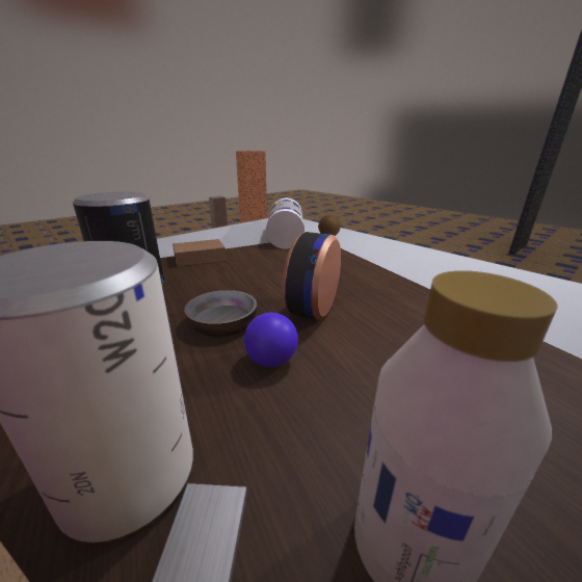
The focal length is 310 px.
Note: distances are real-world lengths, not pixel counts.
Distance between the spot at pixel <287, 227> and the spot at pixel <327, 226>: 9.4 centimeters
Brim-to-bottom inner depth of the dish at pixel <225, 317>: 1.5 centimeters
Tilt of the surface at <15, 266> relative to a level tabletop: 0°
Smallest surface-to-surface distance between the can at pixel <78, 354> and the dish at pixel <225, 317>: 9.2 centimeters
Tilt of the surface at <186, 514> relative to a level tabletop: 0°
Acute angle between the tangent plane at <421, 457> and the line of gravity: 0°
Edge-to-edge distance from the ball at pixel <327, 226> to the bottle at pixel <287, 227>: 3.0 centimeters
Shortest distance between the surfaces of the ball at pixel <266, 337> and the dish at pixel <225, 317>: 2.4 centimeters
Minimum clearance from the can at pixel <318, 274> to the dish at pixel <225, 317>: 2.8 centimeters
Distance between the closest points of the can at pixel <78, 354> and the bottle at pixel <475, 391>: 8.6 centimeters
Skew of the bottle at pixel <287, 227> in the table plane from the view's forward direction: 0°
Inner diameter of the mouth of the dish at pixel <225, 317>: 6.3 centimeters
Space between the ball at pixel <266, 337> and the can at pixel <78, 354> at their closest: 6.7 centimeters
